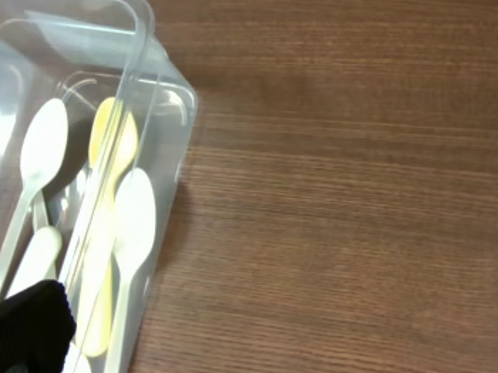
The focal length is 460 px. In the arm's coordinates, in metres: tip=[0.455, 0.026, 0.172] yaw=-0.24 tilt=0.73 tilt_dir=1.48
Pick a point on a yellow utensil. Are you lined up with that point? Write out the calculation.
Yellow utensil: pixel (96, 292)
Spot straight below the gripper: (336, 288)
Gap right in the image ≈ -0.143 m
Gap up in the image ≈ -0.004 m
Image right, in the arm's axes = (cos(yaw), sin(yaw)) = (cos(-0.24), sin(-0.24)) = (0.971, -0.238)
Image up, in the arm's axes = (-sin(yaw), cos(yaw)) = (0.238, 0.971)
Move = gap right × image right + gap up × image up = -0.143 × (0.971, -0.238) + (-0.004) × (0.238, 0.971) = (-0.140, 0.030) m
Goal = tip + move = (0.455, 0.026) + (-0.140, 0.030) = (0.315, 0.056) m
Distance to move = √((-0.140)² + 0.030²) = 0.143 m
Lined up (within 0.02 m)? 0.143 ≥ 0.02, so no
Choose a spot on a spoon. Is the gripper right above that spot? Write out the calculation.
Spoon: pixel (49, 128)
Spot straight below the gripper: (336, 288)
Gap right in the image ≈ -0.187 m
Gap up in the image ≈ 0.099 m
Image right, in the arm's axes = (cos(yaw), sin(yaw)) = (cos(-0.24), sin(-0.24)) = (0.971, -0.238)
Image up, in the arm's axes = (-sin(yaw), cos(yaw)) = (0.238, 0.971)
Move = gap right × image right + gap up × image up = -0.187 × (0.971, -0.238) + 0.099 × (0.238, 0.971) = (-0.158, 0.141) m
Goal = tip + move = (0.455, 0.026) + (-0.158, 0.141) = (0.297, 0.167) m
Distance to move = √((-0.158)² + 0.141²) = 0.212 m
Lined up (within 0.02 m)? 0.212 ≥ 0.02, so no
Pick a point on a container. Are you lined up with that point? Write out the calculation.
Container: pixel (27, 40)
Spot straight below the gripper: (336, 288)
Gap right in the image ≈ -0.193 m
Gap up in the image ≈ 0.150 m
Image right, in the arm's axes = (cos(yaw), sin(yaw)) = (cos(-0.24), sin(-0.24)) = (0.971, -0.238)
Image up, in the arm's axes = (-sin(yaw), cos(yaw)) = (0.238, 0.971)
Move = gap right × image right + gap up × image up = -0.193 × (0.971, -0.238) + 0.150 × (0.238, 0.971) = (-0.152, 0.192) m
Goal = tip + move = (0.455, 0.026) + (-0.152, 0.192) = (0.303, 0.218) m
Distance to move = √((-0.152)² + 0.192²) = 0.245 m
Lined up (within 0.02 m)? 0.245 ≥ 0.02, so no
